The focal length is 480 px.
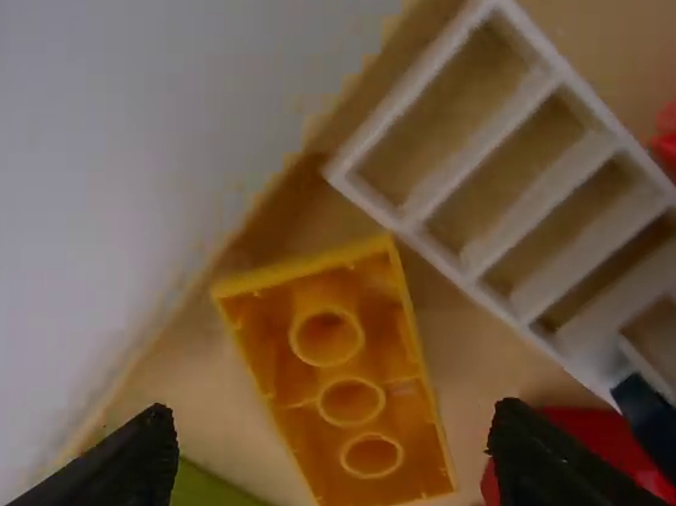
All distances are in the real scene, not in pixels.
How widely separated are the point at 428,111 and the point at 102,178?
6.7 centimetres

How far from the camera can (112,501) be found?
6.9 cm

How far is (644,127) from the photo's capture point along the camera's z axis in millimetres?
99

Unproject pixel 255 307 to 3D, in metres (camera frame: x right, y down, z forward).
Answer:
(-0.017, 0.011, 0.097)

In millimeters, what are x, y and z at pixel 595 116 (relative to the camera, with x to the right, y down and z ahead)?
(47, -25, 88)

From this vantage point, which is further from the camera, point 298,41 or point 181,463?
point 181,463

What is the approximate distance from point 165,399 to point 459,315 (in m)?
0.078

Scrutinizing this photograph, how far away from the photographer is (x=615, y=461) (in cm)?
12.0

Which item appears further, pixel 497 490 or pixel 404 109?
pixel 497 490

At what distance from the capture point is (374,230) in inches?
4.16

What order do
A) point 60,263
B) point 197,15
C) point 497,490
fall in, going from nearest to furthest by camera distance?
point 197,15 → point 60,263 → point 497,490

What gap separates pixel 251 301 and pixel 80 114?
1.91 inches

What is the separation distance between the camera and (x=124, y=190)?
0.098m

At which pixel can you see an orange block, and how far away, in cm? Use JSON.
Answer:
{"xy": [361, 380], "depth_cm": 9.5}

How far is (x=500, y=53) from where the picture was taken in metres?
0.090

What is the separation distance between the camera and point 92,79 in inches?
3.46

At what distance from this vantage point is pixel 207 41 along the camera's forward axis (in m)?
0.087

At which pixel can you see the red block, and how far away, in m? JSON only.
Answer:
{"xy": [612, 439], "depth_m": 0.125}

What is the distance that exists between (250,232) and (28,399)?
0.076m
